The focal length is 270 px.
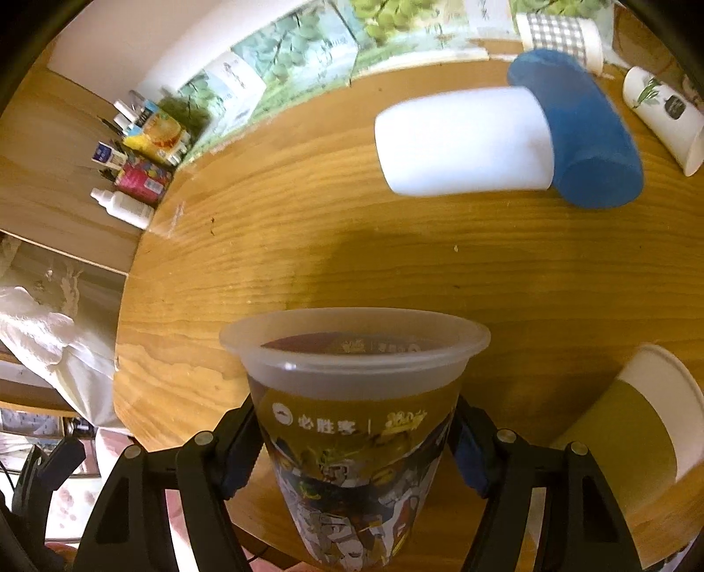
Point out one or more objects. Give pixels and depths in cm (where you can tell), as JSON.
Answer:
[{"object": "plant-print cup", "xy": [664, 114]}, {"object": "yellow paper cup", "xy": [638, 444]}, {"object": "blue cup", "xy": [585, 132]}, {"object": "checked cup", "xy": [559, 35]}, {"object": "printed sleeve", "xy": [356, 422], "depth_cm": 5.8}, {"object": "white cup", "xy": [462, 141], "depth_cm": 10.2}]

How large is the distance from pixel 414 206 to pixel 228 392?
0.189 meters

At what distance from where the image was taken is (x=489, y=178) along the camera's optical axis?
112mm

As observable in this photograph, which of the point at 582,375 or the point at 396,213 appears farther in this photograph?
the point at 396,213

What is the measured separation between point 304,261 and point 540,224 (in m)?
0.151

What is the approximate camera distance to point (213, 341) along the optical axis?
0.677ft

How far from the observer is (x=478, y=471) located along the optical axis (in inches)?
2.68

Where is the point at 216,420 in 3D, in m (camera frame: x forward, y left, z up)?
(0.190, 0.117, -0.091)

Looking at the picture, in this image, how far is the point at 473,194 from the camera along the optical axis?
141 mm

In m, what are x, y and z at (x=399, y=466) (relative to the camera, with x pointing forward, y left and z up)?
(0.066, -0.012, -0.043)

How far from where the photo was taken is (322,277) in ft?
0.565

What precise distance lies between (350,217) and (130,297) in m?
0.395

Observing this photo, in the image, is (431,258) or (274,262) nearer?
(431,258)

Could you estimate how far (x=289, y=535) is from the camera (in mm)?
145

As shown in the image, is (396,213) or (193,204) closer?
(396,213)

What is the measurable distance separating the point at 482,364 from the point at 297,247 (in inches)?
5.57

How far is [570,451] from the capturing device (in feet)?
0.202

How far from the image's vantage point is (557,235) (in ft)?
0.384
